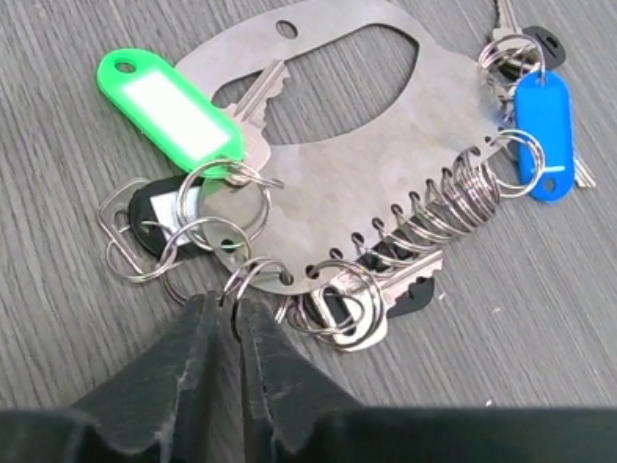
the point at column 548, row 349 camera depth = 21 cm.
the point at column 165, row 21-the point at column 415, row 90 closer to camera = The point at column 165, row 21.
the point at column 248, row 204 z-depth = 17 cm.
